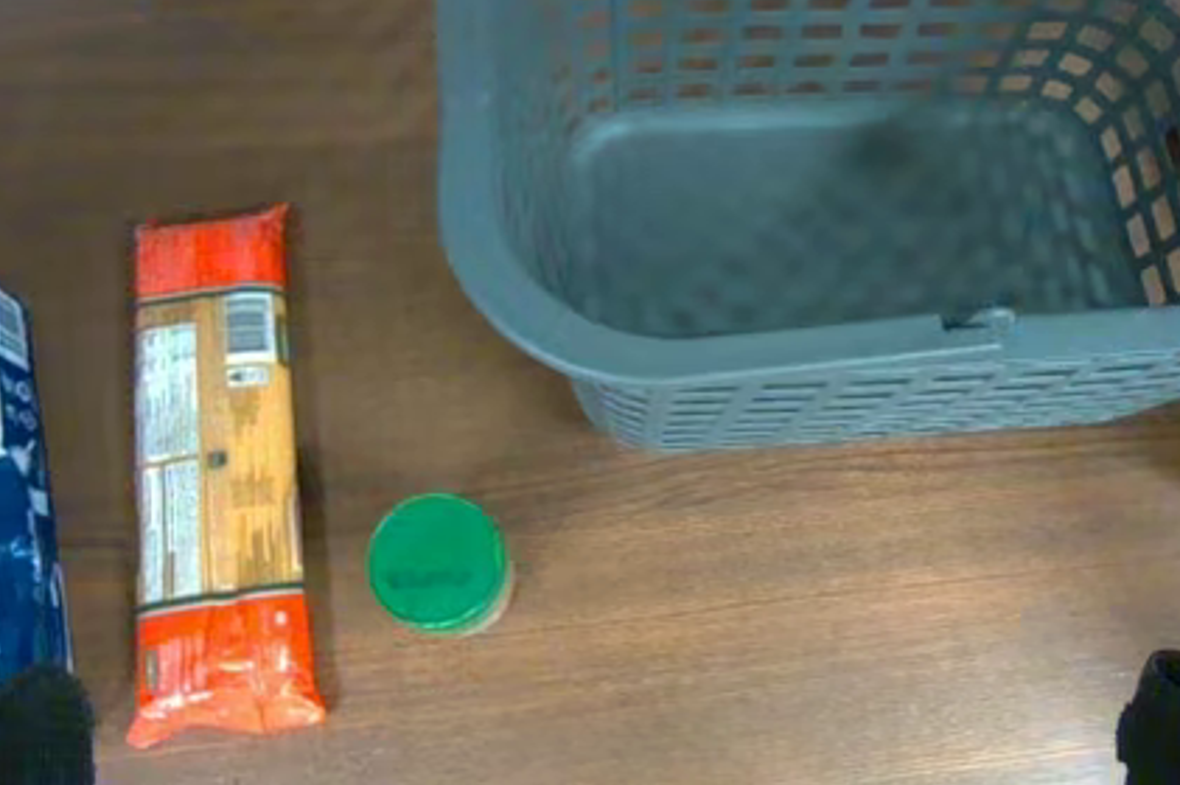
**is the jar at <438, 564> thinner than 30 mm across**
no

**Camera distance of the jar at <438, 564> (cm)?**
~44.1 cm

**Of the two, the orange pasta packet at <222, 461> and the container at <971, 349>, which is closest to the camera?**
the container

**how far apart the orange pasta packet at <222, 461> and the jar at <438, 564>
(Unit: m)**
~0.157 m

